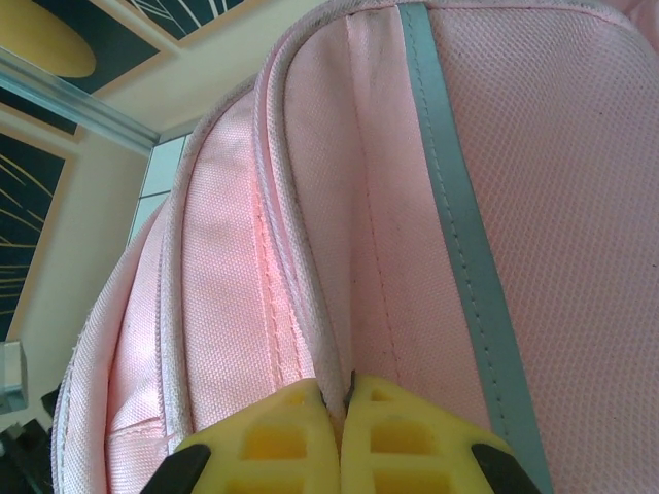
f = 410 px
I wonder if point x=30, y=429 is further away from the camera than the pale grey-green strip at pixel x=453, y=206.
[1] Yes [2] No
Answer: 1
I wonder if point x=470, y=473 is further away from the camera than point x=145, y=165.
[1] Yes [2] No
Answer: 2
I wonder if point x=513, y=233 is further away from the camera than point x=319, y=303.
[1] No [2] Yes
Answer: 2
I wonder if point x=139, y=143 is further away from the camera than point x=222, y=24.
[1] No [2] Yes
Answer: 2
